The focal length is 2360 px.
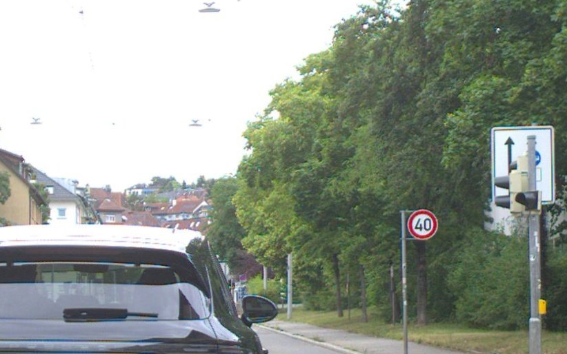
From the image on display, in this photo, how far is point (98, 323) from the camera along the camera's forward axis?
10.8 metres

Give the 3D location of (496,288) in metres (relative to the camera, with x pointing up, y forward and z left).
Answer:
(-3.19, 67.92, -6.10)

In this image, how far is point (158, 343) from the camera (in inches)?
420

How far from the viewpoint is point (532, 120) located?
4006 cm

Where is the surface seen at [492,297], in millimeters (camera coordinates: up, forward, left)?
(-3443, 67930, -5979)

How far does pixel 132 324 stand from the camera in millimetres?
10869

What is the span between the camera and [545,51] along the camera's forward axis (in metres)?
40.2

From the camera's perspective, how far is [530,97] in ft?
131

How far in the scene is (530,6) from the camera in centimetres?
4069

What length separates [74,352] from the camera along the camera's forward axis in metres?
10.7

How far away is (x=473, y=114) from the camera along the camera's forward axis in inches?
1917
